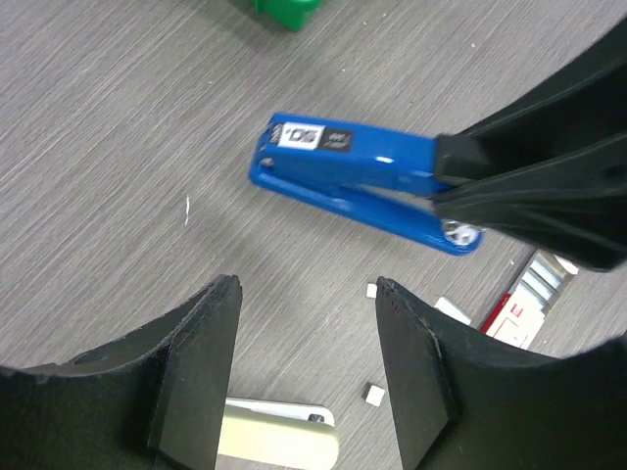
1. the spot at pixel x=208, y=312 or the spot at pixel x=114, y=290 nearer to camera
spot at pixel x=208, y=312
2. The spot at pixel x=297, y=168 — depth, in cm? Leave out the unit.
19.5
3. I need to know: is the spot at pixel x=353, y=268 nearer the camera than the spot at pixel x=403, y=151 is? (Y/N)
N
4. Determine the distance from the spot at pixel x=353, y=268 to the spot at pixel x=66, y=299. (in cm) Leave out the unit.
23.1
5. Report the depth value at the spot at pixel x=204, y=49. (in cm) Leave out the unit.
33.1
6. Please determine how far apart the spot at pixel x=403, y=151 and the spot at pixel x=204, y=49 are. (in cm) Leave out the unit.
23.9
